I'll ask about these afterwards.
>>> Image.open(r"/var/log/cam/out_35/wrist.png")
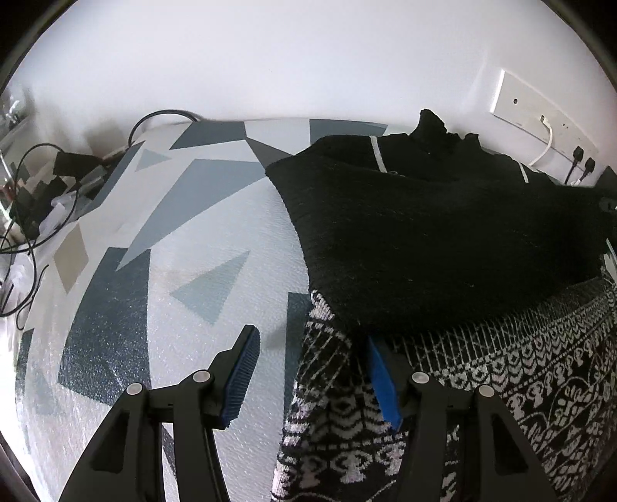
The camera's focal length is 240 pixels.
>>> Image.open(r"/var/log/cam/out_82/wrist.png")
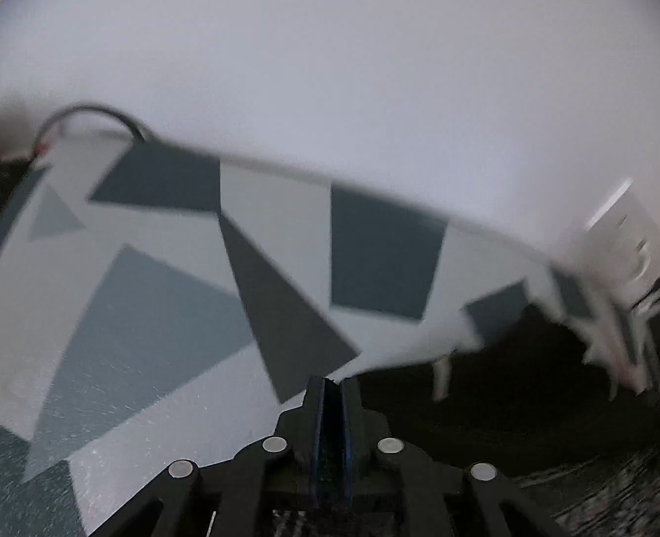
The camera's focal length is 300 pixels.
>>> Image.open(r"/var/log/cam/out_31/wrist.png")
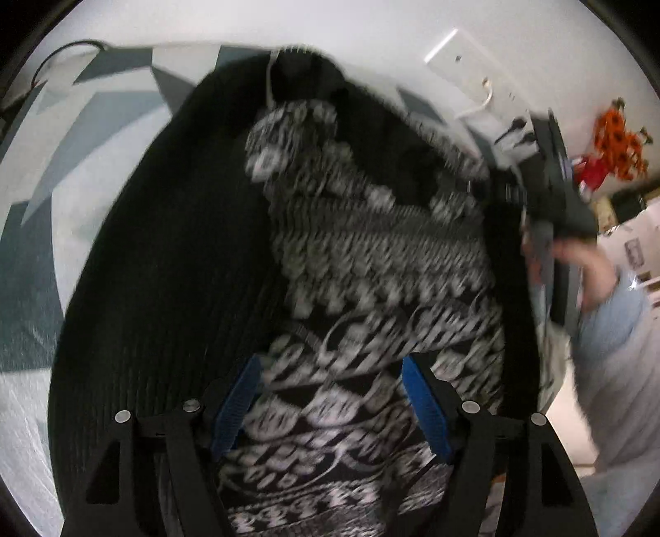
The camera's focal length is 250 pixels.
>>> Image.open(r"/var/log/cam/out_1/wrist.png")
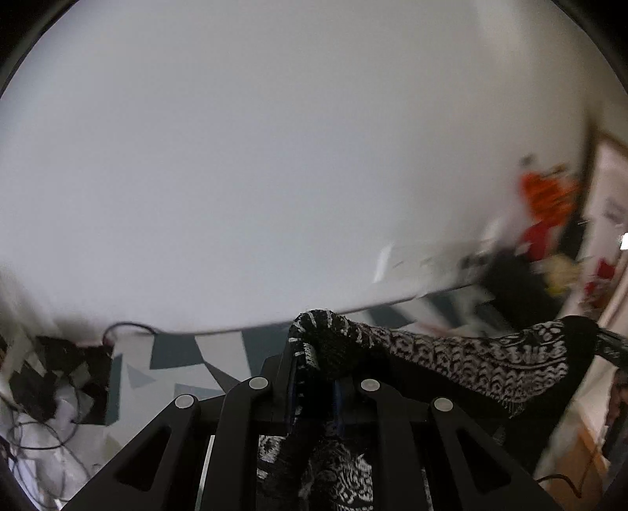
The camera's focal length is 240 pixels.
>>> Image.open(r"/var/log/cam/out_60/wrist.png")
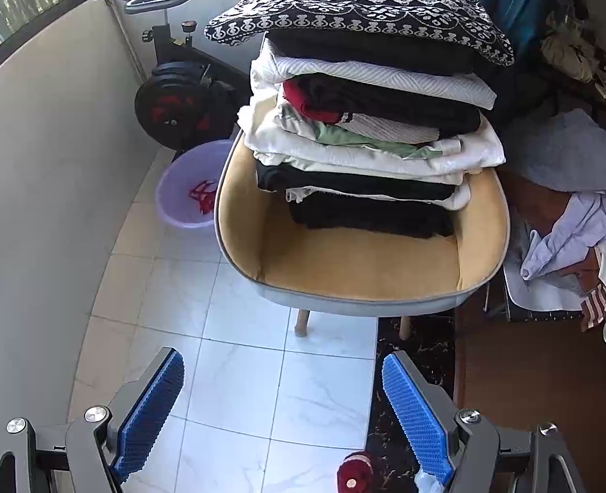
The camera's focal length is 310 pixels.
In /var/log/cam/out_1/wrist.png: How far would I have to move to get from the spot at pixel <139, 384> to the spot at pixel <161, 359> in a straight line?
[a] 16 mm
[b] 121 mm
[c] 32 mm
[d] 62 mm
d
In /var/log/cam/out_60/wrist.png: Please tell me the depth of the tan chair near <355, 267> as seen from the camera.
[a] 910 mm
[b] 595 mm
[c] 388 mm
b
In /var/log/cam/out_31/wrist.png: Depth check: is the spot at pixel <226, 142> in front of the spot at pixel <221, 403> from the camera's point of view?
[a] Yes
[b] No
b
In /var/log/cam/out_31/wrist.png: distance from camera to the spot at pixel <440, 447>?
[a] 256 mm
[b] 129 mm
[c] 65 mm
c
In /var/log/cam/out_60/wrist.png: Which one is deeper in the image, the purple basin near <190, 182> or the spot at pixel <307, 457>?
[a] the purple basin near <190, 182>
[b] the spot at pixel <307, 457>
a
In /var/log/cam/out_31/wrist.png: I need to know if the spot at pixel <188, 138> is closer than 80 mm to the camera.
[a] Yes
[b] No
b
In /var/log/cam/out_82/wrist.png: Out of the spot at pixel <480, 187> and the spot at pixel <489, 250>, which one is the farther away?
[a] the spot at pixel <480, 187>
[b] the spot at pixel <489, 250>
b
